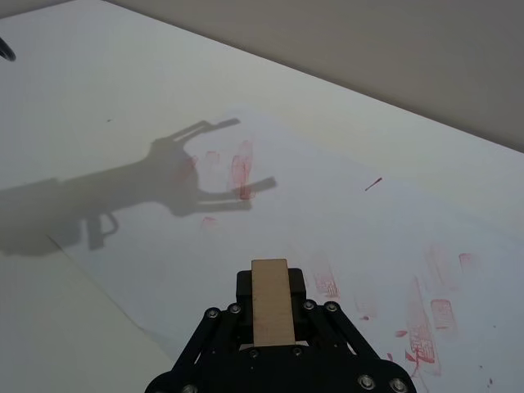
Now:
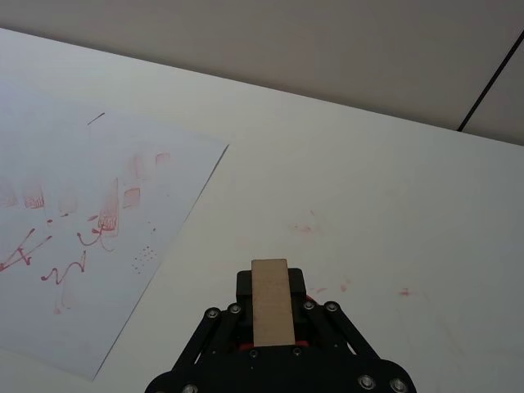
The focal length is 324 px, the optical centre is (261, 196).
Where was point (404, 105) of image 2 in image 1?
out of view
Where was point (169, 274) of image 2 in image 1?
out of view
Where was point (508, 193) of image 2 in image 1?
out of view
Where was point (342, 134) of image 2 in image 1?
out of view
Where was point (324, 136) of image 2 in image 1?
out of view
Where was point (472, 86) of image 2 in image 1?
out of view
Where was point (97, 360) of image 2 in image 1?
out of view
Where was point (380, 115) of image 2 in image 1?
out of view
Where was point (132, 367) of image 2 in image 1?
out of view
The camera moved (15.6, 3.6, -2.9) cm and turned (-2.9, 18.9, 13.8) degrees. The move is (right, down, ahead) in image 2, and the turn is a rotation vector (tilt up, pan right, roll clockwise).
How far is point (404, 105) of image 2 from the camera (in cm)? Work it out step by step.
Match in image 1: out of view, so can't triangulate
Depth ≈ 34.0 cm
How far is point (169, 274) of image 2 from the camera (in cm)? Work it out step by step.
Match in image 1: out of view, so can't triangulate
Depth ≈ 22.9 cm
